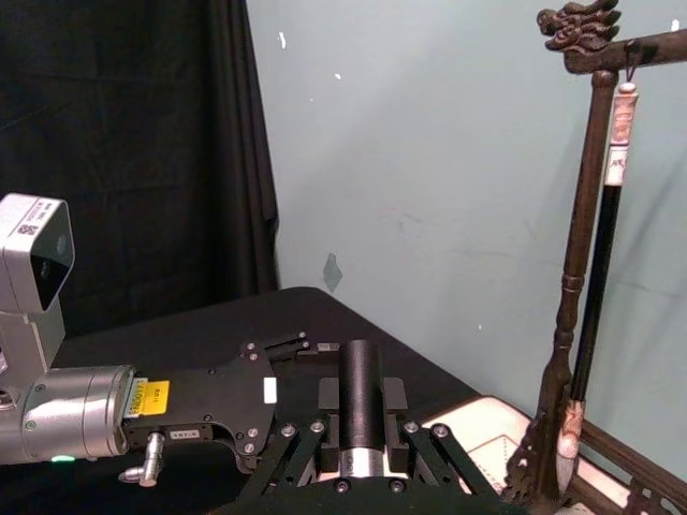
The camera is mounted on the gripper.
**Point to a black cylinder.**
<360, 386>

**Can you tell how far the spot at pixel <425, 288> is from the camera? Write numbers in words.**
fifty-five centimetres

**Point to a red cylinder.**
not in this picture

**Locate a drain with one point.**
not found

